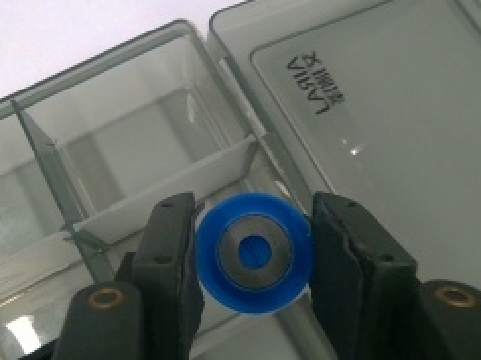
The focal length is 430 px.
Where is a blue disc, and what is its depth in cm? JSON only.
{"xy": [249, 209], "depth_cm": 9.0}
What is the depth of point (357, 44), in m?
0.178
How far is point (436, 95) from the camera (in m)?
0.180
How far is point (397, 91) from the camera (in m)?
0.178
